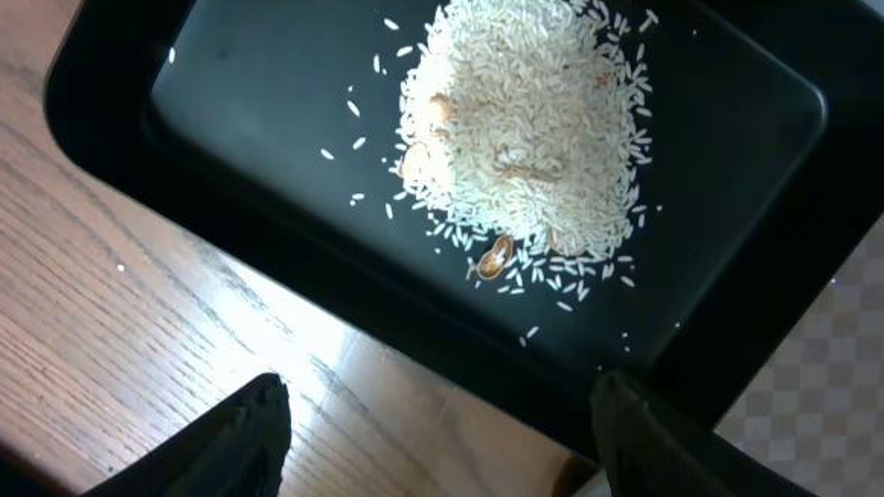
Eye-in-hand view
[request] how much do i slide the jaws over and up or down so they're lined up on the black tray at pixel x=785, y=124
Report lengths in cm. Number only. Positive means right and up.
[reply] [14.8, 1.9]
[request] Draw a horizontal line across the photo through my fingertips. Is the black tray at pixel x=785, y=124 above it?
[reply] yes
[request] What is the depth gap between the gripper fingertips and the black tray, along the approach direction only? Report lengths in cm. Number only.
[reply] 13.5
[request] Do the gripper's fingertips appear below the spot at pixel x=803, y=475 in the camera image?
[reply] no
